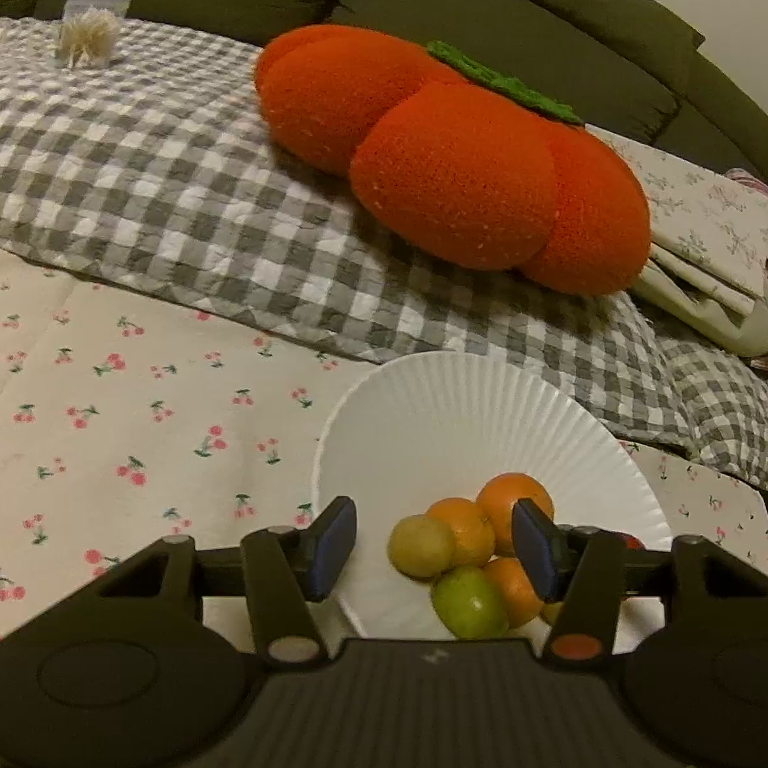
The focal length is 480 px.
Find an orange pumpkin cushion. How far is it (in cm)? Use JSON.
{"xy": [478, 180], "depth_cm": 25.4}
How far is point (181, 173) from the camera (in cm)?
24.7
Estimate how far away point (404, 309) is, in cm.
29.8
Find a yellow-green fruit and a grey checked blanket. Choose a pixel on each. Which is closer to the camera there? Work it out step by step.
Yellow-green fruit: at (421, 547), depth ≈ 18.7 cm
Grey checked blanket: at (141, 174), depth ≈ 23.5 cm
Comparison: 18.7 < 23.5
Closer: yellow-green fruit
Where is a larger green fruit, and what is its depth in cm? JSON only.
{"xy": [467, 603], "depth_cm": 18.1}
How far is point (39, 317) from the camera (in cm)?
20.2
